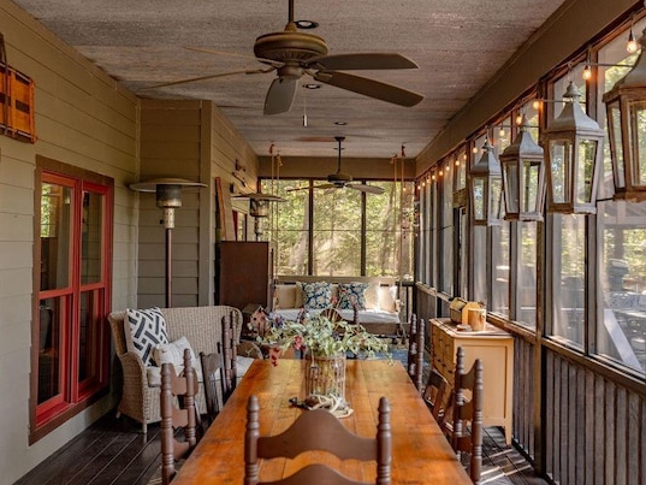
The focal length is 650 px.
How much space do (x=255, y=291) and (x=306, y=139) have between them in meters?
3.20

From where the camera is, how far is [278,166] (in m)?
11.0

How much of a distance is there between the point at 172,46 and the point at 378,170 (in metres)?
6.98

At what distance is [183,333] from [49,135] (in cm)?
234

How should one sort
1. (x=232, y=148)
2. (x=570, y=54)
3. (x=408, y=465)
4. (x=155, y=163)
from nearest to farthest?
1. (x=408, y=465)
2. (x=570, y=54)
3. (x=155, y=163)
4. (x=232, y=148)

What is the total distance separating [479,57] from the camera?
5068 mm

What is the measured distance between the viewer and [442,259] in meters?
8.87

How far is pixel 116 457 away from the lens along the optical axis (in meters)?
4.71

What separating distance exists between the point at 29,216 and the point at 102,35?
1398 millimetres

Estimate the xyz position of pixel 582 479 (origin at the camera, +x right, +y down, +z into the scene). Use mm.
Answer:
(1475, 1345, 3667)

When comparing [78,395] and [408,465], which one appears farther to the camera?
[78,395]

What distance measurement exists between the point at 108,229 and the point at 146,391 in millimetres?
1494

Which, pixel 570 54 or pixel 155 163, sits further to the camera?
pixel 155 163

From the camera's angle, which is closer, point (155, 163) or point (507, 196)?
point (507, 196)

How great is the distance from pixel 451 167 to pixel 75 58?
4714 millimetres

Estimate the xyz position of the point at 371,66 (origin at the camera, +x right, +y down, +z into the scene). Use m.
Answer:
(0.22, -0.79, 2.93)

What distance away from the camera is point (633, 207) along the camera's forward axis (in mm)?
3151

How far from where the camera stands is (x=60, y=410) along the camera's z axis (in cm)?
495

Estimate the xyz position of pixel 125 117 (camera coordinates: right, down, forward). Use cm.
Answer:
(-189, -120, 632)

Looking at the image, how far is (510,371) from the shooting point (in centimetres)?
505

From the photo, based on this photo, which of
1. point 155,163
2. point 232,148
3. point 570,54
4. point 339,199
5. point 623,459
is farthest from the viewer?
point 339,199

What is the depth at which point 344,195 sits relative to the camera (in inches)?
458

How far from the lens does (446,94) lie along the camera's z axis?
638 cm
